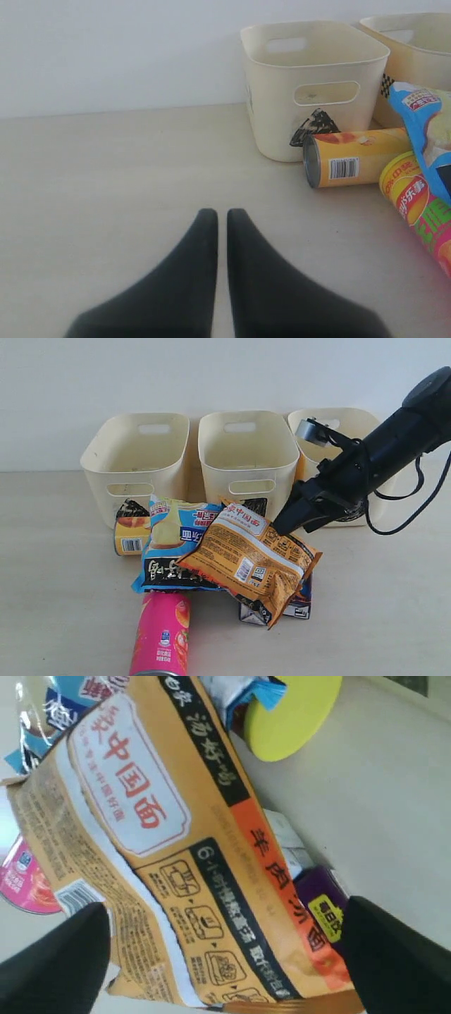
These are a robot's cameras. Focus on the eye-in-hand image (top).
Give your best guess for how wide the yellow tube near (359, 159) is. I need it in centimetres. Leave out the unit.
6.4
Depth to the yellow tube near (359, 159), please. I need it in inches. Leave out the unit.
15.9
